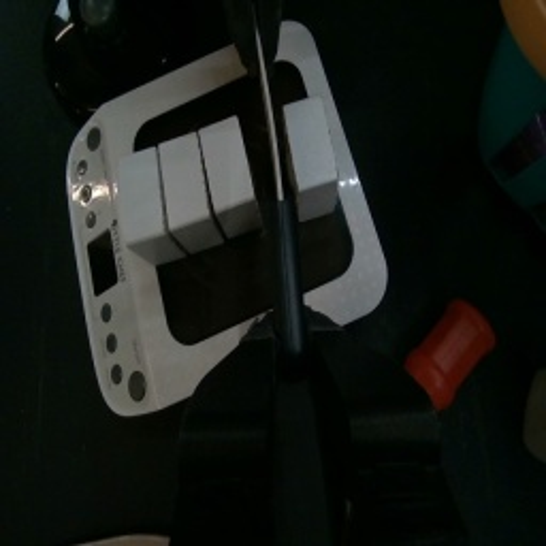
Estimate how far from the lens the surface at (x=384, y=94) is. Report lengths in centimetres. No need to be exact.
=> The estimated depth of the surface at (x=384, y=94) from the camera is 25 centimeters.
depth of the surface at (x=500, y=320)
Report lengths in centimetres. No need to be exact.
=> In this image, the depth of the surface at (x=500, y=320) is roughly 22 centimeters.
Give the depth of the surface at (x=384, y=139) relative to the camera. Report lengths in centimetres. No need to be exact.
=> The surface at (x=384, y=139) appears at a camera distance of 25 centimeters.
